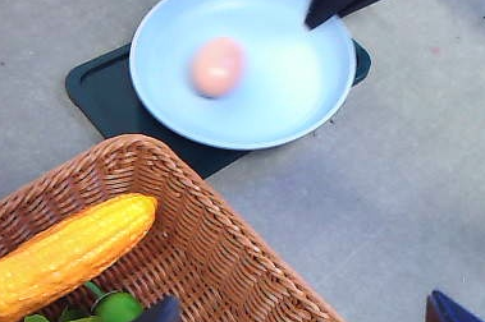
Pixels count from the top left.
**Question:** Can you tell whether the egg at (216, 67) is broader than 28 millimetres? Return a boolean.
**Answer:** True

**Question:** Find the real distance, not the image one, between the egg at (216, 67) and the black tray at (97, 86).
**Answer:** The egg at (216, 67) and the black tray at (97, 86) sit about 113 millimetres from each other.

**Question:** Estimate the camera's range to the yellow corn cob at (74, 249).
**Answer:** Measured from the camera, the yellow corn cob at (74, 249) is 401 millimetres away.

